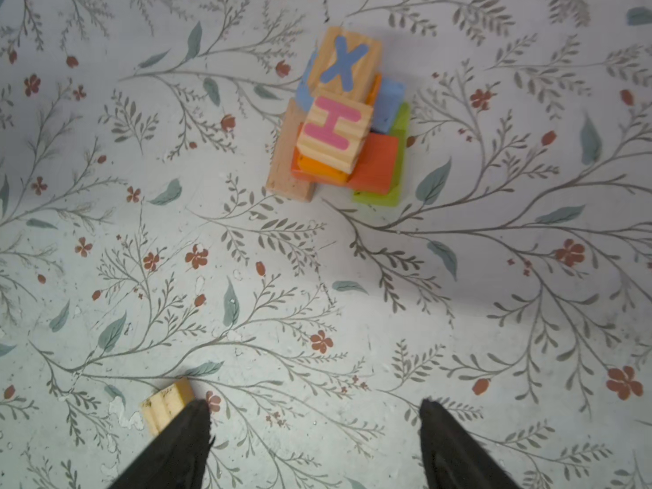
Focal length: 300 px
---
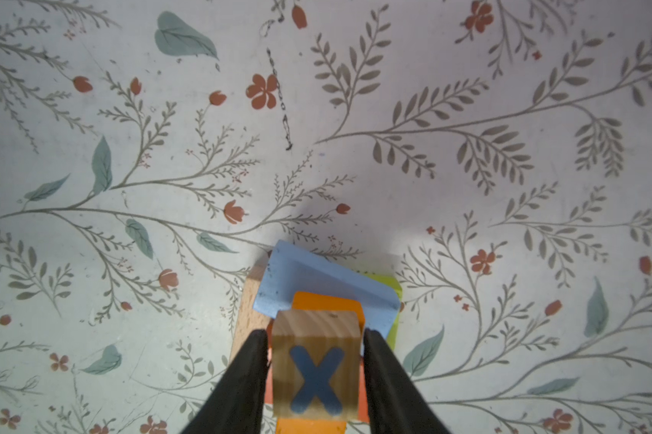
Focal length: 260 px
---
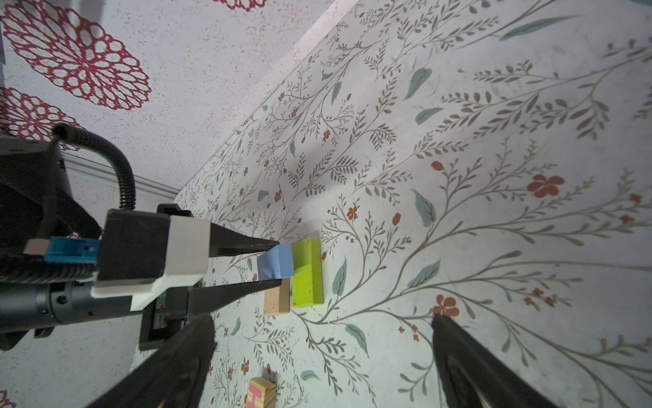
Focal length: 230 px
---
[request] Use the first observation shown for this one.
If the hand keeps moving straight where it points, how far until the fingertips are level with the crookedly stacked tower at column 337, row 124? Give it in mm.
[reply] 94 mm
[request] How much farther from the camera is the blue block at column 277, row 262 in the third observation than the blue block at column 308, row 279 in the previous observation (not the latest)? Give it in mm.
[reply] 104 mm
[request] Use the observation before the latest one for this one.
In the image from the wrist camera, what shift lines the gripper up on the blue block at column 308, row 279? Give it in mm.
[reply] Left: 2 mm; up: 9 mm
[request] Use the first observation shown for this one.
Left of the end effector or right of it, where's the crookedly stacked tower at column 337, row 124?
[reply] Right
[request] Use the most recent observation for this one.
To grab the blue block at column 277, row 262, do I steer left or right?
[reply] Left
